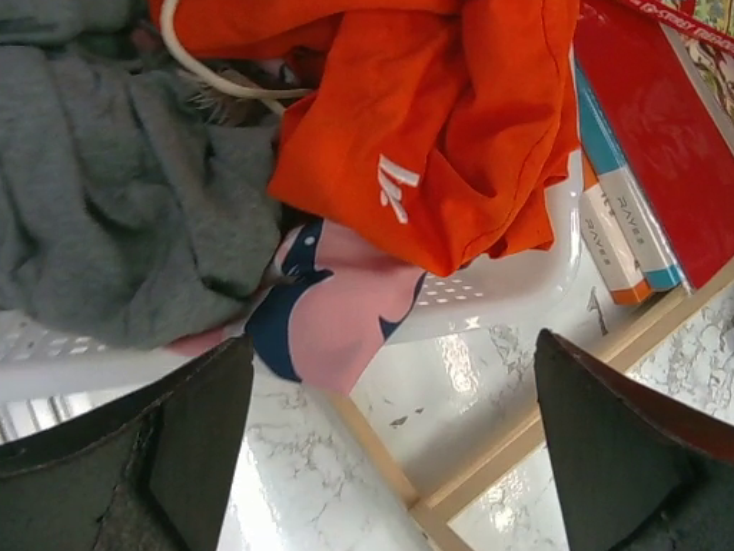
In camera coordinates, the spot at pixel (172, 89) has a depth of 0.256 metres.
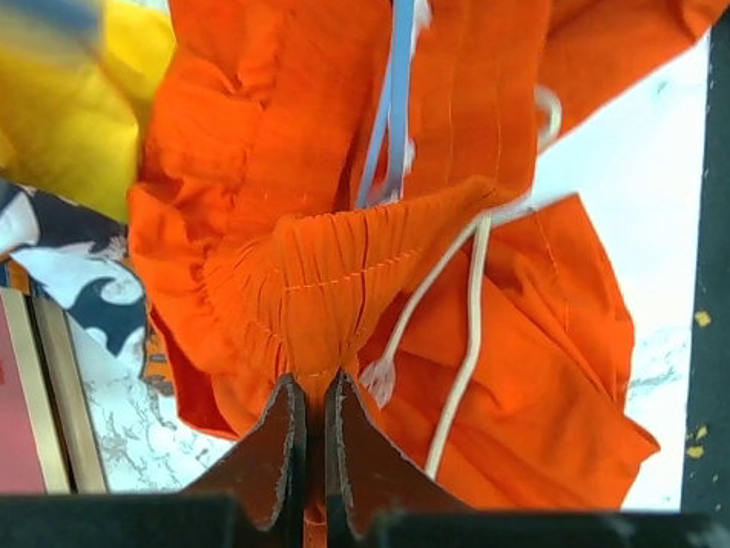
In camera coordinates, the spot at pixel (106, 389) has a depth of 0.394 metres.
